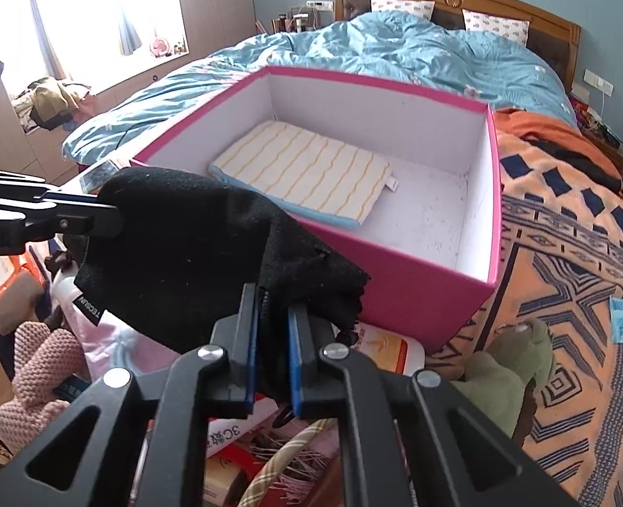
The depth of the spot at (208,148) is 0.316 meters.
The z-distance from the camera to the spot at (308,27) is 1.932 meters.
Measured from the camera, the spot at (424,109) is 0.305 meters away.
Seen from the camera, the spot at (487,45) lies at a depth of 1.099 meters.
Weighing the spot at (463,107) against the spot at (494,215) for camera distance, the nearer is the spot at (494,215).
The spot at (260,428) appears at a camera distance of 0.169 meters.
